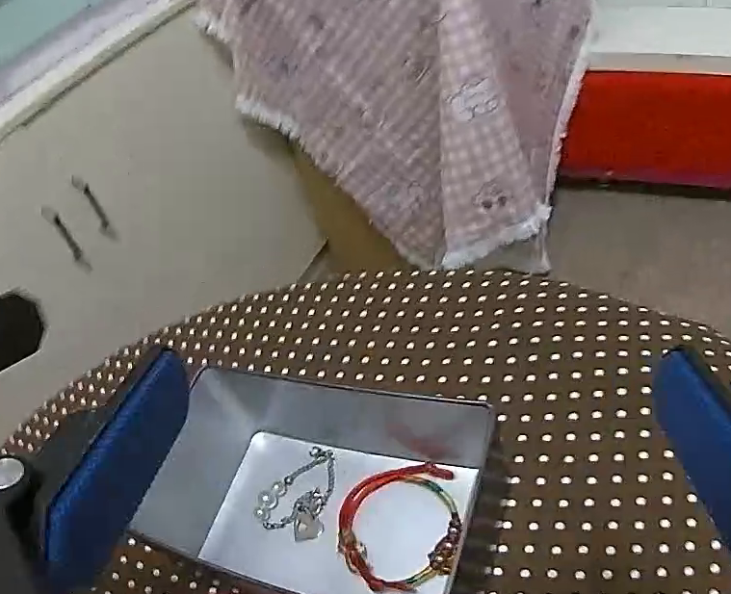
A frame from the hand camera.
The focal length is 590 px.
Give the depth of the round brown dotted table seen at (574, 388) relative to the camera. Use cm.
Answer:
29.2 cm
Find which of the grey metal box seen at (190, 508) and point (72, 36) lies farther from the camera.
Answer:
point (72, 36)
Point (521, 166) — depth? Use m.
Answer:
0.901 m
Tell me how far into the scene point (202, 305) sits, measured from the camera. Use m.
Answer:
1.109 m
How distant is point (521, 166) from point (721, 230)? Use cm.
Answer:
64.3 cm
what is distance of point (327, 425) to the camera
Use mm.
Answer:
288 mm
